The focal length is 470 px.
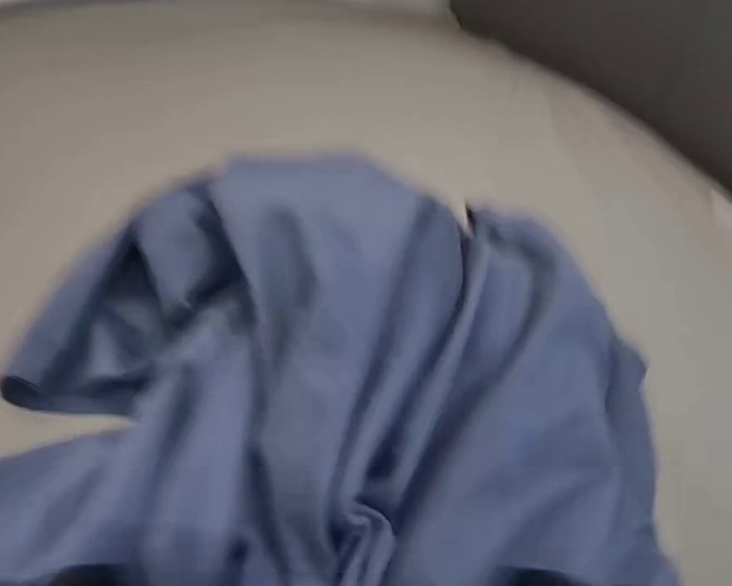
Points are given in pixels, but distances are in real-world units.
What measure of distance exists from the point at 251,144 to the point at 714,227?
0.688m

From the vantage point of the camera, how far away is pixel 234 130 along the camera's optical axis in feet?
1.206

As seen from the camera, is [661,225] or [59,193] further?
[661,225]

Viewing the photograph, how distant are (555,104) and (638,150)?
0.174 metres

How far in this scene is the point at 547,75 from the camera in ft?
3.385

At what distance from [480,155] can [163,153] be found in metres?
0.302

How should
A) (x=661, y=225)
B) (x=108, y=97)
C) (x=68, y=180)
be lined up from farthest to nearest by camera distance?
(x=661, y=225) → (x=108, y=97) → (x=68, y=180)

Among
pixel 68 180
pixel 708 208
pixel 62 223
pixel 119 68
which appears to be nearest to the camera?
pixel 62 223

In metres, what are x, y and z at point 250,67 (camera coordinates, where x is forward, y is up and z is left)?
(0.497, 0.262, 0.125)

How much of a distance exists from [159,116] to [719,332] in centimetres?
54.4

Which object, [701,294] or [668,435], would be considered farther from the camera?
[701,294]

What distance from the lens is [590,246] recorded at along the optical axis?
394mm

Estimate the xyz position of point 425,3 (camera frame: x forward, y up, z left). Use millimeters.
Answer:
(1303, 900, -201)

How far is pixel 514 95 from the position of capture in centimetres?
72.7

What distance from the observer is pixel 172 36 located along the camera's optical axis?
1.801 ft

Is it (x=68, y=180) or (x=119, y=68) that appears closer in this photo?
(x=68, y=180)

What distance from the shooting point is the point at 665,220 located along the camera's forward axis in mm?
536

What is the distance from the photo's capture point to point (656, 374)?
0.967ft

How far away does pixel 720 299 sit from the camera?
43.5 centimetres

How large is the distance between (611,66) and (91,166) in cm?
104.3

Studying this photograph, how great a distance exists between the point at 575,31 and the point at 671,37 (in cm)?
24.9

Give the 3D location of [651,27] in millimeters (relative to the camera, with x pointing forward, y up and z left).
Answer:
(786, 568, -601)

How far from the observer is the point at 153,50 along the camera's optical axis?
0.495 metres
